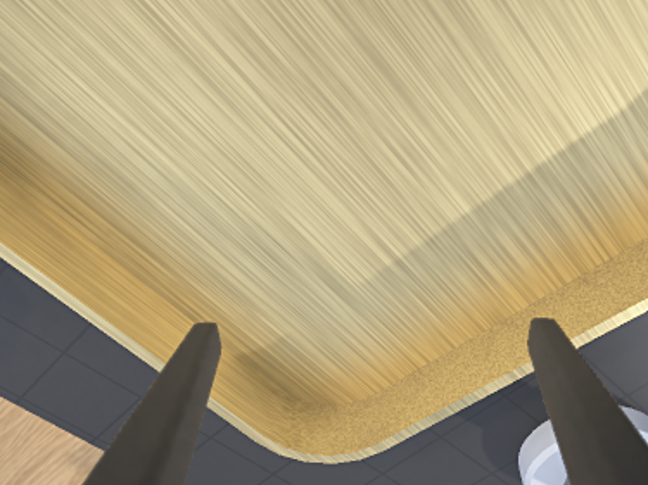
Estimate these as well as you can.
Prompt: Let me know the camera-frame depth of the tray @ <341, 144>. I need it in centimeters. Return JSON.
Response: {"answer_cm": 26.4}

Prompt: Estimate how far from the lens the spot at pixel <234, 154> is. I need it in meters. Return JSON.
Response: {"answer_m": 0.270}

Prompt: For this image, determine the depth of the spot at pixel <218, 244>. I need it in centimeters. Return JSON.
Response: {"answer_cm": 29.6}

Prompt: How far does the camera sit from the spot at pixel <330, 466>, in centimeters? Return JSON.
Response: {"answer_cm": 38.6}

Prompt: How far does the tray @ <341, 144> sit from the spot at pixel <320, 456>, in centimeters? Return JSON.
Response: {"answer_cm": 16.8}

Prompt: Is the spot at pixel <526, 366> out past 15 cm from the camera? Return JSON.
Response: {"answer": true}

